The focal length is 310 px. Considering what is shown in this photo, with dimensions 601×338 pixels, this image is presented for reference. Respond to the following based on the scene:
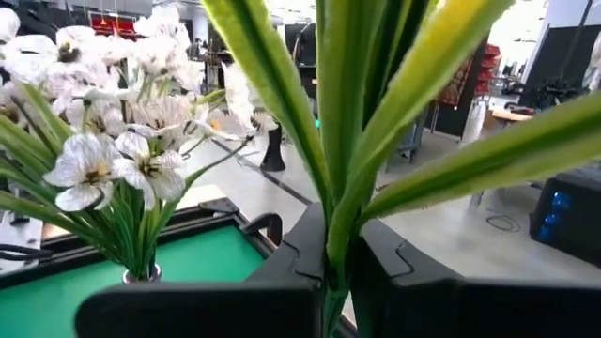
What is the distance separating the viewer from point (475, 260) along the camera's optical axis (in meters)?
1.929

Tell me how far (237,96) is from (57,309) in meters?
0.371

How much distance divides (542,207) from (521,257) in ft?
1.403

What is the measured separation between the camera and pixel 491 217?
248.0 centimetres

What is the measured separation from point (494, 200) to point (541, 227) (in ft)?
2.154

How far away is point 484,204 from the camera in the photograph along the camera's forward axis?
8.808ft

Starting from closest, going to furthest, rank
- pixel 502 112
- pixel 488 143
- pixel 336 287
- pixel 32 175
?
pixel 488 143 < pixel 336 287 < pixel 32 175 < pixel 502 112

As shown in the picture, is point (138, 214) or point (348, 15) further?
point (138, 214)

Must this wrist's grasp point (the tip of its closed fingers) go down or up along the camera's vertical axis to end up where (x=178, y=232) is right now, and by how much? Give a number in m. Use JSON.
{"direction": "down", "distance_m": 0.091}

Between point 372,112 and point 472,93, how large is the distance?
4.716m

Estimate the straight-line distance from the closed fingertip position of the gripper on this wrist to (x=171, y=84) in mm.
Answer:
112

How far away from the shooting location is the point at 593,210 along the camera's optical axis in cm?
191.6

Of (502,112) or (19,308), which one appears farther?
(502,112)

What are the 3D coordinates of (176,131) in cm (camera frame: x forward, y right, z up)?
(16.1, -6.6, 1.8)

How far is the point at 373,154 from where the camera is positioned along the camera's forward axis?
0.076 m

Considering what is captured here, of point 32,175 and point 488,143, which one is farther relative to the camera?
point 32,175

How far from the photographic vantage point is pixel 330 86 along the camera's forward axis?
7.4cm

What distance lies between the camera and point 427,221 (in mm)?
2354

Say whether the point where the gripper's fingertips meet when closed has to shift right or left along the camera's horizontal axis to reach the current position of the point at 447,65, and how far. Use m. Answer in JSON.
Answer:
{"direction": "right", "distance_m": 0.022}

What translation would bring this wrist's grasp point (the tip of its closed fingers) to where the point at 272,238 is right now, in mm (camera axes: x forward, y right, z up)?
(418, -57, -107)

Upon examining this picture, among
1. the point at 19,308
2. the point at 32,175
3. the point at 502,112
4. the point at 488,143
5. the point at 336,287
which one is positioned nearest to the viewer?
the point at 488,143

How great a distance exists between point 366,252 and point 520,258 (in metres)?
2.451

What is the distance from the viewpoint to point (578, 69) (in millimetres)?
2671

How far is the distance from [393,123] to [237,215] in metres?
0.518

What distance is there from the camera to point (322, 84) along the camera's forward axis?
7.5 centimetres

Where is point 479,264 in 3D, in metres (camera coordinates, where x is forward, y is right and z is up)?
(1.891, 1.126, -0.614)

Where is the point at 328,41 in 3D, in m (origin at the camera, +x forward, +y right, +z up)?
(0.071, 0.007, 0.029)
